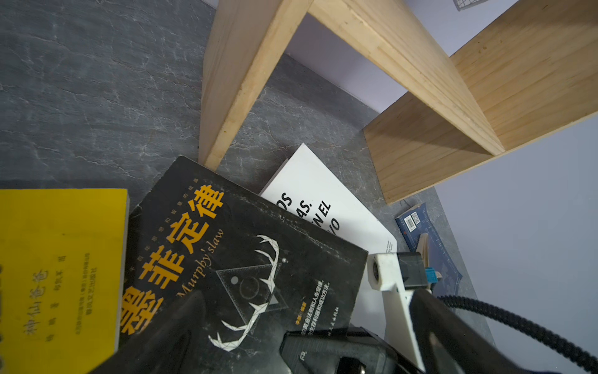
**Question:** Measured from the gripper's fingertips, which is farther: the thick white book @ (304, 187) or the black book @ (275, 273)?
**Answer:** the thick white book

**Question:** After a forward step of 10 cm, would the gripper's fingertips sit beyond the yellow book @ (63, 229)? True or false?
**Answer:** true

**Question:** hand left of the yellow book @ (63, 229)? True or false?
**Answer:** false

